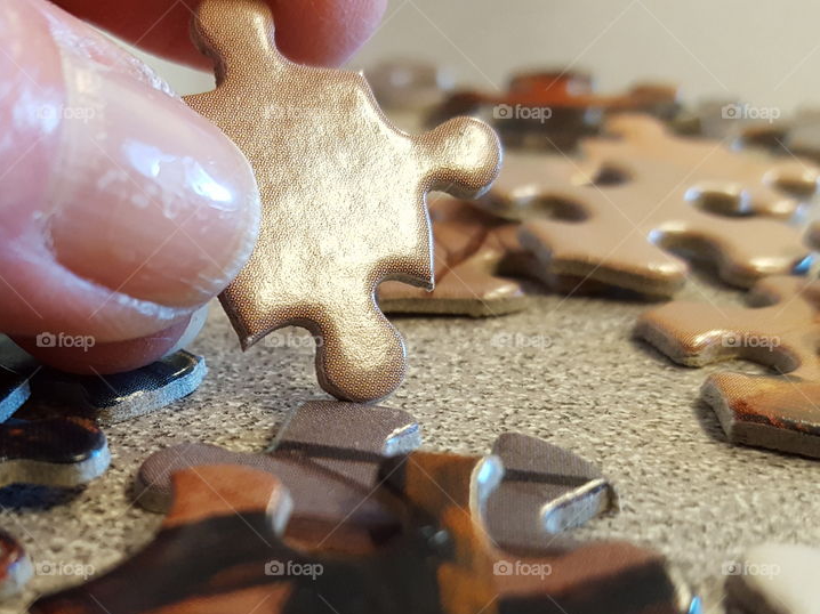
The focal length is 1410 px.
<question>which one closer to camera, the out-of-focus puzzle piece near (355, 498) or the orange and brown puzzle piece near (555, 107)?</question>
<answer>the out-of-focus puzzle piece</answer>
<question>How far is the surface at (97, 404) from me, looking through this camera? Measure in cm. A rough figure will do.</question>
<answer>That's 7 cm.</answer>
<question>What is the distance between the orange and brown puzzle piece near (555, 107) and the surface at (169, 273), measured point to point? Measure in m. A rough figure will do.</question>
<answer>~0.07 m</answer>
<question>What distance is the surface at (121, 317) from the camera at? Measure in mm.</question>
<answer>Its depth is about 67 mm.</answer>
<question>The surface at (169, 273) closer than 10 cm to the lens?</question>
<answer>yep</answer>
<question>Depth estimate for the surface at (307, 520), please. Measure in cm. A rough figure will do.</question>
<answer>About 6 cm.</answer>
